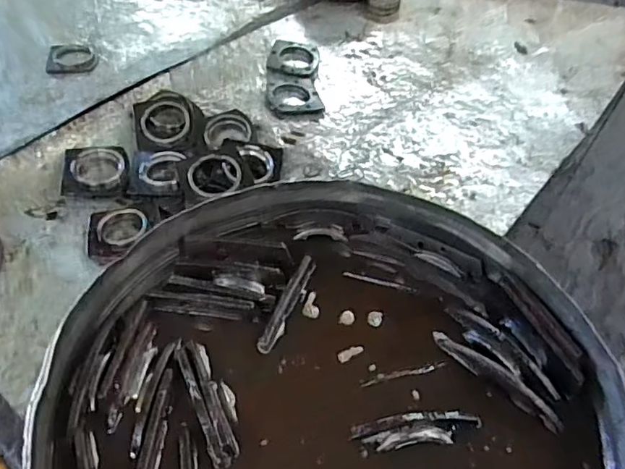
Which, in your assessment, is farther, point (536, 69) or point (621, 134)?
point (536, 69)

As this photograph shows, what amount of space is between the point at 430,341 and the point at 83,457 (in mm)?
391

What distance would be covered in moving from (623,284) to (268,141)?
87.8 cm

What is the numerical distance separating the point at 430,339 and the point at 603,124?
1.169m

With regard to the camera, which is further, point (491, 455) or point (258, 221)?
point (258, 221)

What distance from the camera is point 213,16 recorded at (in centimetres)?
184.5

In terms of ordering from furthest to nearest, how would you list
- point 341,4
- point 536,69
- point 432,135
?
1. point 341,4
2. point 536,69
3. point 432,135

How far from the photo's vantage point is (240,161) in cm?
128.1

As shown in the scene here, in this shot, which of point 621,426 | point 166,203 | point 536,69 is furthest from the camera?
point 536,69

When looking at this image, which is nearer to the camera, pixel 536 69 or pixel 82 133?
pixel 82 133

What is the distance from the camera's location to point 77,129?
1.338 metres

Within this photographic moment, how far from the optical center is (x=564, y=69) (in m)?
1.661

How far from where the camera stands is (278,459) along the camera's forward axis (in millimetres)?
554

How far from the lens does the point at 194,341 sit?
63.2 centimetres

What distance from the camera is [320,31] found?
1.773 meters

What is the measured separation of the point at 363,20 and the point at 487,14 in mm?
409

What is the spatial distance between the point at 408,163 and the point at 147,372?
931 millimetres

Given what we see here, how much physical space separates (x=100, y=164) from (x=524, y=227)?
3.278 ft

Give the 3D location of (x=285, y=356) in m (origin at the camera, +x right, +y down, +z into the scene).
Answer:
(-0.031, 0.141, 0.629)

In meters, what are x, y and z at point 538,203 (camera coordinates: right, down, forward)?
(0.539, -0.073, 1.314)

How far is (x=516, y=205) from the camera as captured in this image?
4.213 ft

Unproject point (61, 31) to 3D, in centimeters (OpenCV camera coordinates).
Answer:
(-79.4, -64.0, 170.6)

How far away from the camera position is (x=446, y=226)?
2.351ft
